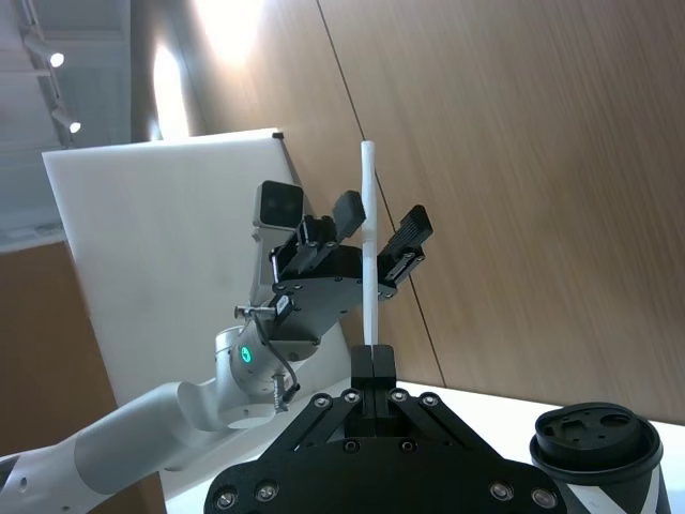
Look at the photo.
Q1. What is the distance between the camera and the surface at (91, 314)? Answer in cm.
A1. 85.5

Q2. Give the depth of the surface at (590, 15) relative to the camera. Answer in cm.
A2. 42.3

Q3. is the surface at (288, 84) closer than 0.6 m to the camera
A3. no

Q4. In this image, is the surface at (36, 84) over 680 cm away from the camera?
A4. no

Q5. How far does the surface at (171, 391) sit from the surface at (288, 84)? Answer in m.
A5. 0.826

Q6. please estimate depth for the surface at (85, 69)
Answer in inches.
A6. 121.3

